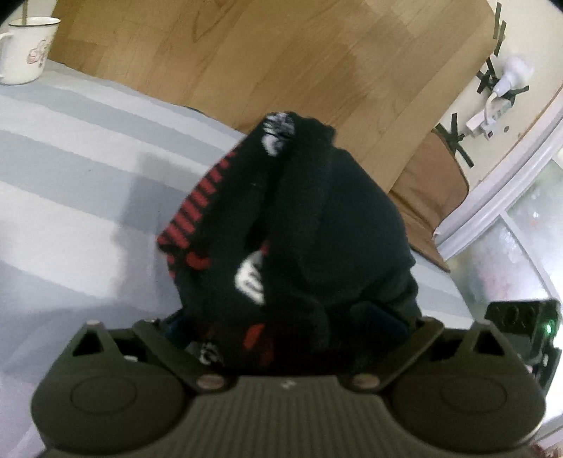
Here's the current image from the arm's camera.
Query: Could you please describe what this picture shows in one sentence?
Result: A black gripper is at a bunched-up dark cloth with red and white markings, on a pale striped surface with a brown area and a white cup behind it.
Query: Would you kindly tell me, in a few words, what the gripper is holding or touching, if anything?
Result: A crumpled dark cloth
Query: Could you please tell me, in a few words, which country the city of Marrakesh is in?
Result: Morocco
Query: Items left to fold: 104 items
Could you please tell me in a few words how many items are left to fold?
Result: 104 items
Query: If I'm looking through this camera, how far away is the point seen at (282, 53)? Give it in millimetres. Return JSON.
Result: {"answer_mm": 326}
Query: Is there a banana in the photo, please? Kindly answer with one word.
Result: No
Query: Compute the depth of point (200, 31) in camera coordinates. Give it in millimetres. Return JSON.
Result: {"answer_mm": 271}
Query: How much extra depth does point (131, 168) have over point (89, 249)? Give it in millimetres. Return JSON.
Result: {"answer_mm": 65}
